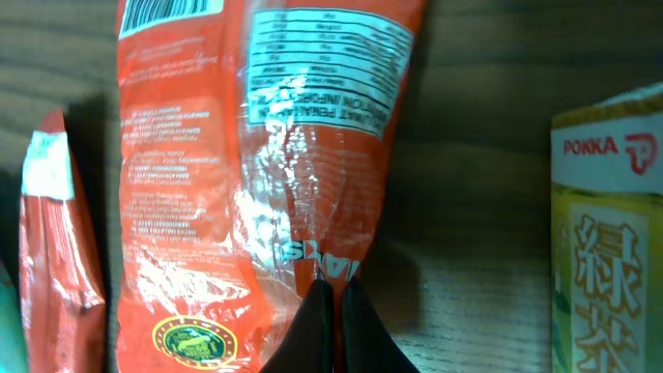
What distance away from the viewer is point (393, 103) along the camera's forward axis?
0.341ft

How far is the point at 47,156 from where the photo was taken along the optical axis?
0.130 metres

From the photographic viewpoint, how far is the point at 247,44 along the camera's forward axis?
9.8cm

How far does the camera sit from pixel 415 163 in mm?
117

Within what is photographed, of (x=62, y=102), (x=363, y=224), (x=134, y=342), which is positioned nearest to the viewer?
(x=363, y=224)

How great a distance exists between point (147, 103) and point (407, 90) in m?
0.088

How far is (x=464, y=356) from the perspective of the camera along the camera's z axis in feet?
0.387

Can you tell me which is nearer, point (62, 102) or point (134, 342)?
point (134, 342)

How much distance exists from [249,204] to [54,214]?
3.62 inches

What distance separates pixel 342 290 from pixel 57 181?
12.1 cm

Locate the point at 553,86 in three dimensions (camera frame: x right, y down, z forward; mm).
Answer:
(73, -32, 108)

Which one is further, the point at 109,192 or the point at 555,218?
the point at 109,192

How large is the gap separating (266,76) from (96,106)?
0.092 metres

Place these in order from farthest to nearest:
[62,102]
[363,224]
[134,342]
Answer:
1. [62,102]
2. [134,342]
3. [363,224]

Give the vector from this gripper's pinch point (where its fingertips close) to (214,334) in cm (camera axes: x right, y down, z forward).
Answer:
(-3.8, 1.5, 1.6)

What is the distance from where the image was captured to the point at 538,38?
0.353ft

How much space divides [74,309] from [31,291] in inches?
0.78

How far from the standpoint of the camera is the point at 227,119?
10.2 centimetres

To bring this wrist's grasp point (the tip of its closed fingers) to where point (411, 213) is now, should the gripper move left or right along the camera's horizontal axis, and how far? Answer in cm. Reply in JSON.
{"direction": "right", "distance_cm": 3.0}

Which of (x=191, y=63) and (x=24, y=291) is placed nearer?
(x=191, y=63)

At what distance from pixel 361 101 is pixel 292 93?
0.064 feet

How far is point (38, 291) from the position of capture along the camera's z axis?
5.42 inches

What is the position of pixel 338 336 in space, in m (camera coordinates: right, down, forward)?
(0.002, 0.031, 0.068)

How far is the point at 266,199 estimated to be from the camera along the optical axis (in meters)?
0.098

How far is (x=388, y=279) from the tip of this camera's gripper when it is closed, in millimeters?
35

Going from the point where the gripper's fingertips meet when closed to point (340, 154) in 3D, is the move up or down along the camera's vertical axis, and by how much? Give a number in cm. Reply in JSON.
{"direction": "up", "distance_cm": 4.3}

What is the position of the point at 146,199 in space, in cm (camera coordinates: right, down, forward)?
(-6.1, 0.5, 11.2)
